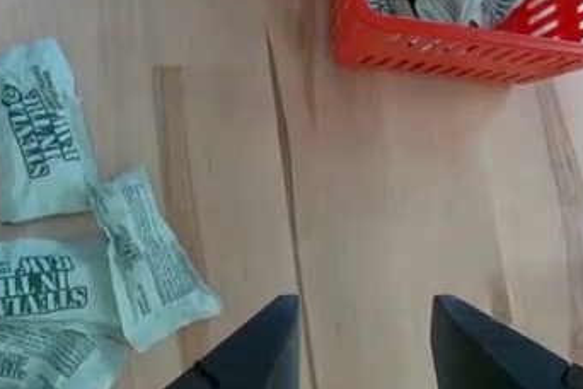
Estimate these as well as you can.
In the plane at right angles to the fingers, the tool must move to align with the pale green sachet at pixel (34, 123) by 4.0 inches to the left and 1.0 inches up.
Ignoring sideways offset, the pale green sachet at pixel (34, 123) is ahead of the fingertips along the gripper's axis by 3.1 inches.
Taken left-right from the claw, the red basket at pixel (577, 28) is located 3.5 inches to the right.
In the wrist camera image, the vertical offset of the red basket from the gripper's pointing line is 2.1 inches up.
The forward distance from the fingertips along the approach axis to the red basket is 5.4 inches.
